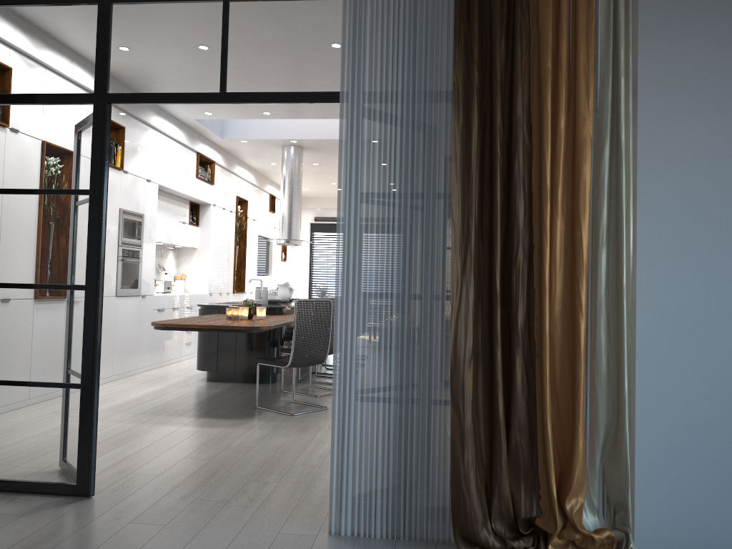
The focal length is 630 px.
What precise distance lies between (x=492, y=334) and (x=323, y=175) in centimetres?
1031

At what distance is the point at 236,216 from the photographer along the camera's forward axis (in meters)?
11.4

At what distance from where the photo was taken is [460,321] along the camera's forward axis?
9.03 ft

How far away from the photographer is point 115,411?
217 inches

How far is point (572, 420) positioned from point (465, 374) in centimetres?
51

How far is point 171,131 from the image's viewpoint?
844 cm

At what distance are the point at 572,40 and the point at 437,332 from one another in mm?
1474

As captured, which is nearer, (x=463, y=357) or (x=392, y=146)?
(x=463, y=357)

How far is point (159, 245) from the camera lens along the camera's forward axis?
951cm

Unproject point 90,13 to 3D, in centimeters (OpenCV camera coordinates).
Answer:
(-150, -133, 346)

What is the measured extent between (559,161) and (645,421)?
4.03 ft

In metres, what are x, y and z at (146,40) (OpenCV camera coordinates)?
(-1.18, -1.17, 3.42)

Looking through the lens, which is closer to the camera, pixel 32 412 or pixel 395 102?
pixel 395 102

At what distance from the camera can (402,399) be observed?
2.91 meters

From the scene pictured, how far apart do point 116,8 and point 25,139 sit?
87 cm

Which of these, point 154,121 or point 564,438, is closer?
point 564,438

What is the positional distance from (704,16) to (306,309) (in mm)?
3785

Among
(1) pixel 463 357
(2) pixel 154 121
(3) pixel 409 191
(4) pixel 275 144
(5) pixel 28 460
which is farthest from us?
(4) pixel 275 144

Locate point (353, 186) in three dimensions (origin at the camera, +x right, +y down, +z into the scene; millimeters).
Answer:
(-59, -339, 2992)

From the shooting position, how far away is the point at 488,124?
288cm

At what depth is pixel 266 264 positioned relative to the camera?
1386 centimetres

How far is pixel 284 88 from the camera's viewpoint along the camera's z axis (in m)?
3.33

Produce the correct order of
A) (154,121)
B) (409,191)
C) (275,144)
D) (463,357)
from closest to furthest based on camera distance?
1. (463,357)
2. (409,191)
3. (154,121)
4. (275,144)
